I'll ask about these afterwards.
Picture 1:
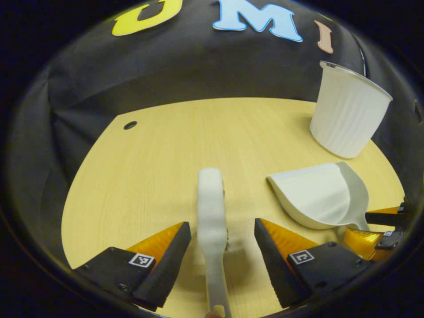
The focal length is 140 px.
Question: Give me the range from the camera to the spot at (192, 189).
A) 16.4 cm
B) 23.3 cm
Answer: B)

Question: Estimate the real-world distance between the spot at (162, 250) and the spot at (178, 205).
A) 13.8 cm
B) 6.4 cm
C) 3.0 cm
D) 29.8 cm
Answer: A)

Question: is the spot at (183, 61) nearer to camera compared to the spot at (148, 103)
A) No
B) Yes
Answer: B)

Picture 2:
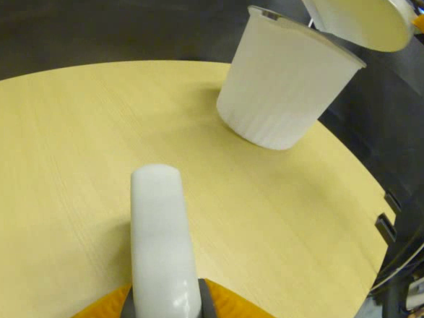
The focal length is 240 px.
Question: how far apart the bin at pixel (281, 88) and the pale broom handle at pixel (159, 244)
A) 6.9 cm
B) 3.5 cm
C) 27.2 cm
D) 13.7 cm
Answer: C)

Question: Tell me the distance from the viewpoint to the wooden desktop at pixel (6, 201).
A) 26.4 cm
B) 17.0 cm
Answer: B)

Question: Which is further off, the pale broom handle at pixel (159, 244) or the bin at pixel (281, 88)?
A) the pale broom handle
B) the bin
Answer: B)

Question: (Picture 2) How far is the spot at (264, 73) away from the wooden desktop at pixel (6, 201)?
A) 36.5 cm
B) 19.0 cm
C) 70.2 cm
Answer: A)

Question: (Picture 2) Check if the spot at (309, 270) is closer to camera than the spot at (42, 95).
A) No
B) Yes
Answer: B)

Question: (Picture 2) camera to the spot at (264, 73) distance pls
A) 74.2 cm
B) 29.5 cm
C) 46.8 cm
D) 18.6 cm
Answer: B)

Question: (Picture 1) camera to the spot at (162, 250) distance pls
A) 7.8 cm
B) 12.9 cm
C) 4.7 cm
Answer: A)

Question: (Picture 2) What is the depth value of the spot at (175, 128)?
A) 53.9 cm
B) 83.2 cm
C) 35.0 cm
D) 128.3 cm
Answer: C)

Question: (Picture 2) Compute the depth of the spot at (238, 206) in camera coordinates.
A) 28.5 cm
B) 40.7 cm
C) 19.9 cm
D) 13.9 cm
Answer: A)

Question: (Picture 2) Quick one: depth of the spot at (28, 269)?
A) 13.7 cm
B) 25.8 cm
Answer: A)

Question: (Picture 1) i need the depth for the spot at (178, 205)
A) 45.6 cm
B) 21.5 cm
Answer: B)

